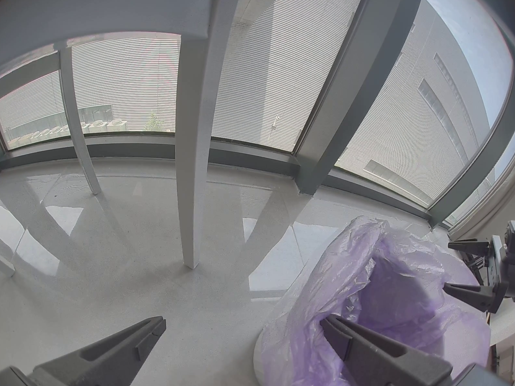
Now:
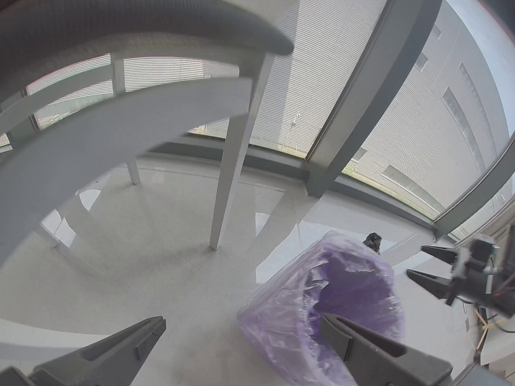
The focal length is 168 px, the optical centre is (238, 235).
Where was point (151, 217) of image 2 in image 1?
[113, 232]
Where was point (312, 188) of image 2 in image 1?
[303, 184]
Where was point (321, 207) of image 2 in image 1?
[315, 205]
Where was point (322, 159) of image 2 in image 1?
[312, 153]
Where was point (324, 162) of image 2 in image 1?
[314, 156]
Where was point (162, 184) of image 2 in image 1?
[128, 192]
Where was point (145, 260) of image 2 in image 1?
[107, 288]
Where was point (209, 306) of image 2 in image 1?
[191, 342]
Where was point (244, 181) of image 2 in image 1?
[226, 182]
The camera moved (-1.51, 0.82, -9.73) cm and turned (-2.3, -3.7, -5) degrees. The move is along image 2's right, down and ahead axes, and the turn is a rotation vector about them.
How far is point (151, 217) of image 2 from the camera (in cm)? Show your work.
Match in image 1: (113, 232)
Lens distortion: too large to triangulate
Depth by eye ≈ 45.5 cm
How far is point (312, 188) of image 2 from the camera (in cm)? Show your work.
Match in image 1: (303, 184)
Lens distortion: too large to triangulate
Depth by eye ≈ 62.4 cm
